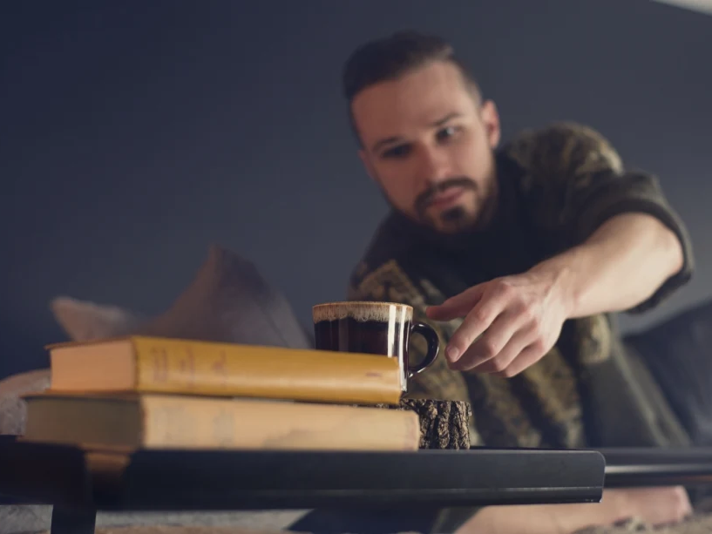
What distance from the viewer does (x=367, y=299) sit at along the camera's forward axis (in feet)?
4.24

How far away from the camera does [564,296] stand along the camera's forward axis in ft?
3.82

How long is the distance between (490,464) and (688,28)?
145 cm

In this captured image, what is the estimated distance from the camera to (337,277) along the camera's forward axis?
4.25 ft

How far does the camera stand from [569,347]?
1388mm

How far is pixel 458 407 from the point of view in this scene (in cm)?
67

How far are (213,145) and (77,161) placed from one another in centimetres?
20

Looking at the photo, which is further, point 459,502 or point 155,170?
point 155,170

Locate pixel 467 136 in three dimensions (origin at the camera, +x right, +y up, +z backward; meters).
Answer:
(0.20, 0.23, -1.42)

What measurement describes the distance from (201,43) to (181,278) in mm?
374

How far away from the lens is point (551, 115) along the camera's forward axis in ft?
5.03

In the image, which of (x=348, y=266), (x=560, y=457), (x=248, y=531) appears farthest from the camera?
(x=348, y=266)

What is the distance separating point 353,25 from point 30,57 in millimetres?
523

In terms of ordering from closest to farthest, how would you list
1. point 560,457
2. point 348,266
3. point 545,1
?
point 560,457 < point 348,266 < point 545,1

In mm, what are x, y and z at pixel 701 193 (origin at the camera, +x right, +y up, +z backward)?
(735, 156, -1681)

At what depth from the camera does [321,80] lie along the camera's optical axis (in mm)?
1340

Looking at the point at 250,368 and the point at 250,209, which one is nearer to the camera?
the point at 250,368

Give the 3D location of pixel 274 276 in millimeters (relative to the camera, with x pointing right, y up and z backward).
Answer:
(-126, -15, -1245)

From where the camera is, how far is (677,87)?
5.54 ft

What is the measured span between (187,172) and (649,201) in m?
0.82

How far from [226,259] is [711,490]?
1.03 metres

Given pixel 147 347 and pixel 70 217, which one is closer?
pixel 147 347

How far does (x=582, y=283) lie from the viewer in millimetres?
1239
